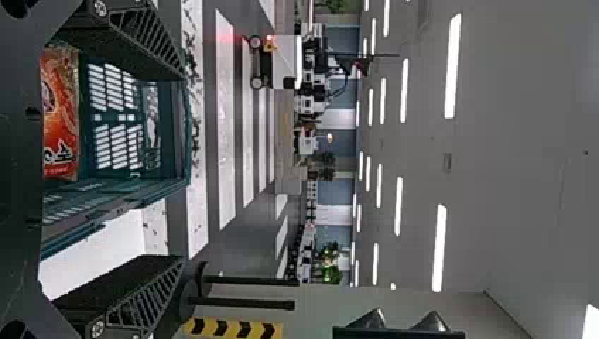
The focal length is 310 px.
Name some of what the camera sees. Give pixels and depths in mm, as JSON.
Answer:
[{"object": "basket", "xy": [134, 184], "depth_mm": 420}, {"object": "orange bag", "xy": [62, 116], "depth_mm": 362}]

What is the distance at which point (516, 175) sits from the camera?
8.326 ft

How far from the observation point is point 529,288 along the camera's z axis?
2.347 metres

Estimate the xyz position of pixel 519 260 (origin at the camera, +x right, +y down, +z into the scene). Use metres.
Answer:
(1.785, 0.754, 2.467)

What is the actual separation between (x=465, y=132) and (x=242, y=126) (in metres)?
2.694

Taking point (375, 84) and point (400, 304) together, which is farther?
point (375, 84)

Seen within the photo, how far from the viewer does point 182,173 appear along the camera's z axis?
45.6 cm

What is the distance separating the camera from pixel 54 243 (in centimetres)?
23.8

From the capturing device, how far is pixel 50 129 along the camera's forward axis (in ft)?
1.129

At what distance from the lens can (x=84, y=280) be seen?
0.460 metres

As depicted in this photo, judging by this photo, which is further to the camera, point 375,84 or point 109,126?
point 375,84

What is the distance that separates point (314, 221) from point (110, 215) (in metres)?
13.323

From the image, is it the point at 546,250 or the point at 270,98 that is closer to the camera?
the point at 546,250

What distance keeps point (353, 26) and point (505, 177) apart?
11.483 metres

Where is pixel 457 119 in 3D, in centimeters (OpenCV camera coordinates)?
(193.2, -59.9, 374.5)

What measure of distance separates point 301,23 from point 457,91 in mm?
5600

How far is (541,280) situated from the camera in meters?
2.216

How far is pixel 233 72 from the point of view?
356.6 centimetres
